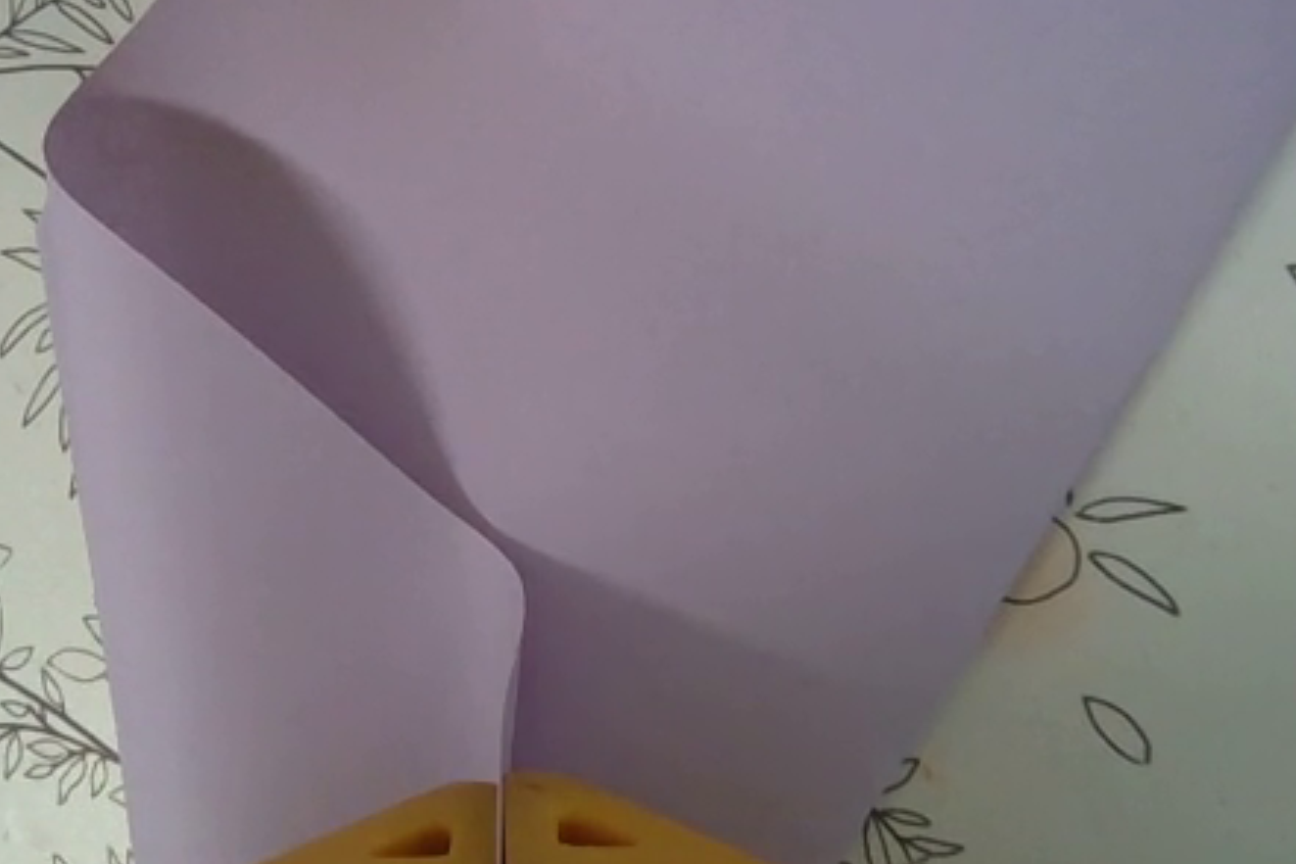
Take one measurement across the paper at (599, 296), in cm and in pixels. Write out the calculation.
Real size ≈ 10.4 cm
Edge pixels: (58, 323), (1200, 268)
Size in the image = sqrt((1200 - 58)^2 + (323 - 268)^2) = 1143 px
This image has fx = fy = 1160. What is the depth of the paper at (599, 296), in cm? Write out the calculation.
Distance = focal length * real size / size in the image = 1160 * 10.4 / 1143 = 10.6 cm
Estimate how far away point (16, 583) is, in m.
0.12
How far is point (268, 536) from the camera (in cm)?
11.0
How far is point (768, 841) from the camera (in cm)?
9.4
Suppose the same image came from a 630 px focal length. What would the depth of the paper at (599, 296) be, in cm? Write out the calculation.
Distance = focal length * real size / size in the image = 630 * 10.4 / 1143 = 5.7 cm
